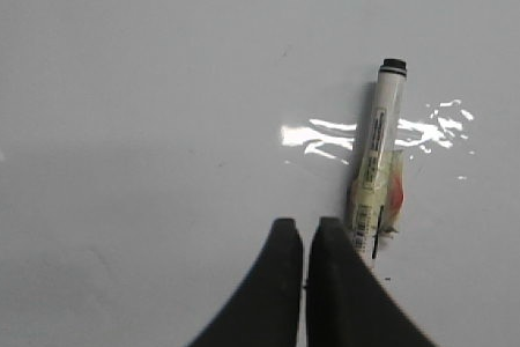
The fingertips would draw even with the white marker after a forward move of 16 cm.
With respect to the gripper tips, the lateral displacement of the white marker is 4 cm right.
